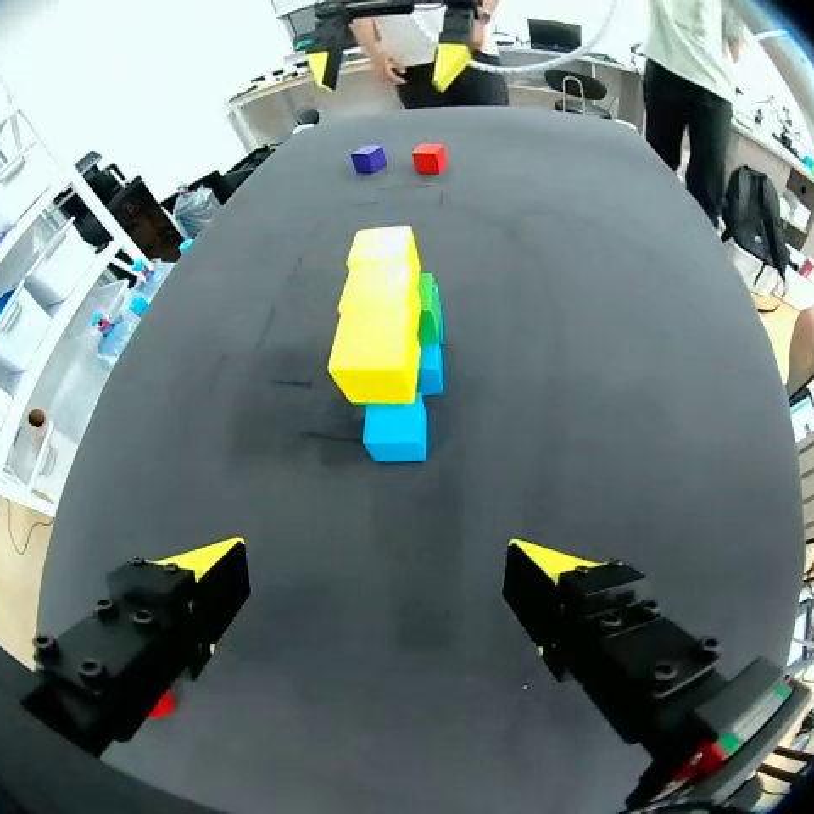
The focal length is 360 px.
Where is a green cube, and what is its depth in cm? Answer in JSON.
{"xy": [428, 289], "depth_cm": 18.8}
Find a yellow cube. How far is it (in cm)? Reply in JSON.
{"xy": [375, 348], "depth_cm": 14.0}
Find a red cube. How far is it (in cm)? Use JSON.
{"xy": [431, 156], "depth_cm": 32.9}
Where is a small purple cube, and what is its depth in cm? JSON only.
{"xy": [370, 160], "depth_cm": 36.5}
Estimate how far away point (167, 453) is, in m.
0.256
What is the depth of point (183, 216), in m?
1.558
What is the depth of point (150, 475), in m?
0.251
